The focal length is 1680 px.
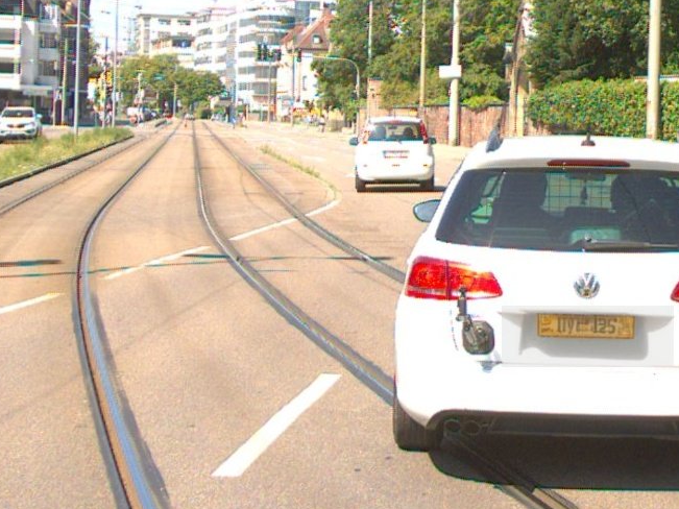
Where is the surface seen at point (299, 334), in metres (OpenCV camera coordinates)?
(-0.29, 0.56, 12.68)

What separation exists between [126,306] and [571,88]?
4151 cm

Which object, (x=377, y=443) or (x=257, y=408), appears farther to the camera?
(x=257, y=408)

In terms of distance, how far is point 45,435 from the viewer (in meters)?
8.53

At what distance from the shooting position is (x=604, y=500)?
6965 mm

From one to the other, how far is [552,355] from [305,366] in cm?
447

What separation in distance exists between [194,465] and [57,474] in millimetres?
599

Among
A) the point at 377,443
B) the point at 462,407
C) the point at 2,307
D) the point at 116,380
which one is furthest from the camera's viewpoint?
the point at 2,307

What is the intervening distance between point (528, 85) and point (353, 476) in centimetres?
5921

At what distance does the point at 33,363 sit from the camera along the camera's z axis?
11095 millimetres

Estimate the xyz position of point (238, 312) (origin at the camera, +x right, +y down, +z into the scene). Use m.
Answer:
(-0.81, 0.44, 13.97)

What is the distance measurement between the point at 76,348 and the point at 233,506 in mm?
4998

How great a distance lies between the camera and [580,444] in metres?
6.46

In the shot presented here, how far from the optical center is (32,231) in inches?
929

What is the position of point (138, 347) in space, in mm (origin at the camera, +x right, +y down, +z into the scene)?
(-1367, 603, 11940)

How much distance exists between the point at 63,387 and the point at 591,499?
13.2 feet

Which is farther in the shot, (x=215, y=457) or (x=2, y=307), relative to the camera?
(x=2, y=307)

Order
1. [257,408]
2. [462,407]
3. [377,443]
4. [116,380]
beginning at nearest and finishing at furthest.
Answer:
[462,407] → [377,443] → [257,408] → [116,380]

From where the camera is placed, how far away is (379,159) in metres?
35.1

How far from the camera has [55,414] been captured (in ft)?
30.5

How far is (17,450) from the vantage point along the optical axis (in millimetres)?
8214

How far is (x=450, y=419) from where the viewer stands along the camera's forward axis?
260 inches
